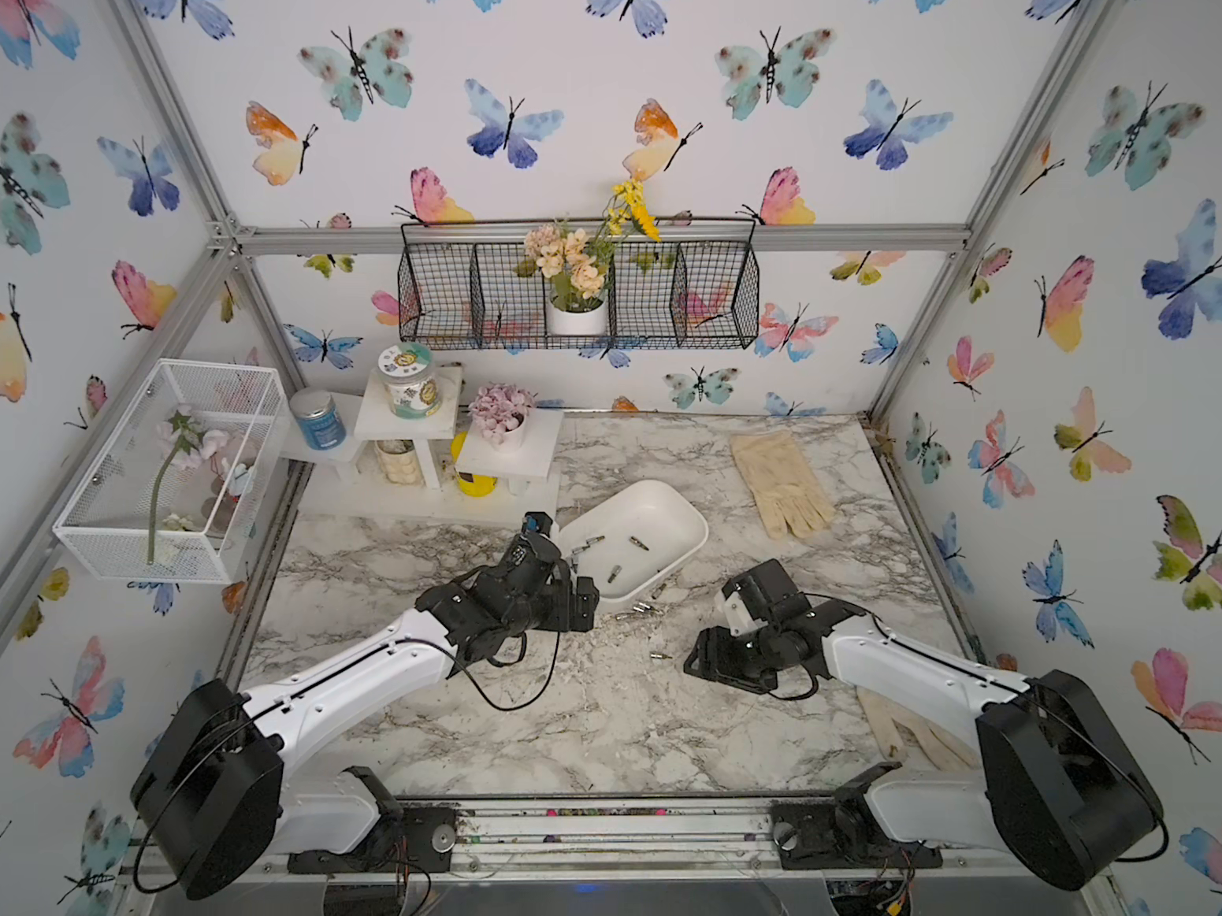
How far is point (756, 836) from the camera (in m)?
0.77
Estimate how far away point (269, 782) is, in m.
0.41
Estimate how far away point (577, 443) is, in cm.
119.4
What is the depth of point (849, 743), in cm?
83.3
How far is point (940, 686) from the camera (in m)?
0.50
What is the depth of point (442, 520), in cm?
107.1
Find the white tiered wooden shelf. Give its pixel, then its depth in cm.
(437, 469), 107.0 cm
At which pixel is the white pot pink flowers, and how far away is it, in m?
(501, 410), 0.885 m
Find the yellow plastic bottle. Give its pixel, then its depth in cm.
(474, 486), 105.2 cm
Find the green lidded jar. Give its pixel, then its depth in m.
(413, 387), 0.859 m
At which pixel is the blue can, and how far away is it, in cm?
(321, 424), 92.1 cm
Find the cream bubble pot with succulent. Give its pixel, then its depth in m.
(399, 459), 1.052 m
